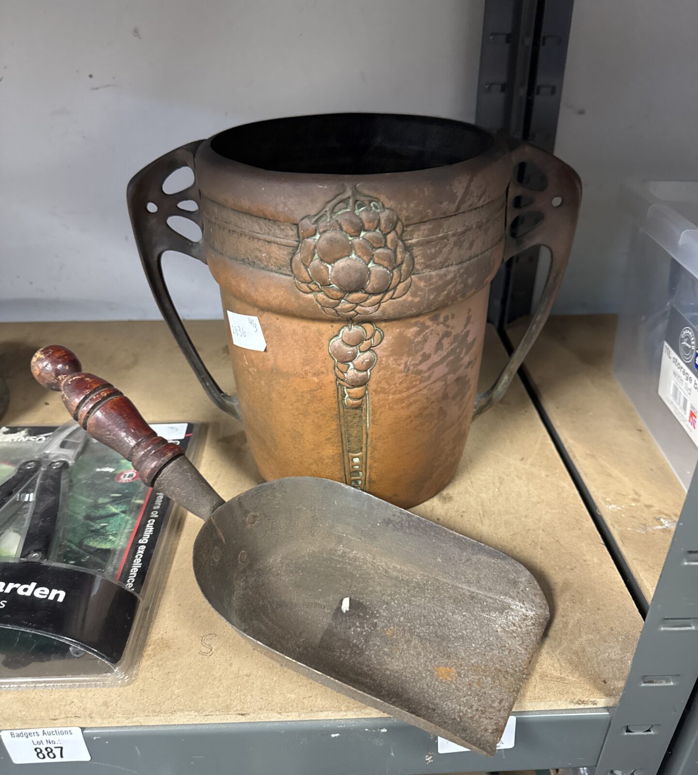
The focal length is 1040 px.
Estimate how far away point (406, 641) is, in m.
0.674
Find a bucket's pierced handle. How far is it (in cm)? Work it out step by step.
Location: (164, 240)
Edge pixels: (154, 161), (219, 408)
Size in the image = √((219 − 154)² + (408 − 161)²) = 255 px
Physical size ≈ 18.2 cm
Distance = focal length × physical size / size in the image = 1040 × 18.2 / 255 = 74.2 cm
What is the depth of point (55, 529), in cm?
73.9
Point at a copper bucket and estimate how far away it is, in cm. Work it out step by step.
Location: (357, 281)
Edge pixels: (289, 119), (444, 485)
Size in the image = √((444 − 289)² + (485 − 119)²) = 397 px
Physical size ≈ 26.3 cm
Distance = focal length × physical size / size in the image = 1040 × 26.3 / 397 = 68.9 cm
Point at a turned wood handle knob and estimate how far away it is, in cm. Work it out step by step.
Location: (103, 411)
Edge pixels: (35, 352), (164, 466)
Size in the image = √((164 − 35)² + (466 − 352)²) = 172 px
Physical size ≈ 11.6 cm
Distance = focal length × physical size / size in the image = 1040 × 11.6 / 172 = 70.1 cm
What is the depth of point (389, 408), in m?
0.699
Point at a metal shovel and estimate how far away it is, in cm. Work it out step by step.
Location: (342, 582)
Edge pixels: (32, 369), (516, 690)
Size in the image = √((516 − 32)² + (690 − 369)²) = 581 px
Physical size ≈ 39.2 cm
Distance = focal length × physical size / size in the image = 1040 × 39.2 / 581 = 70.2 cm
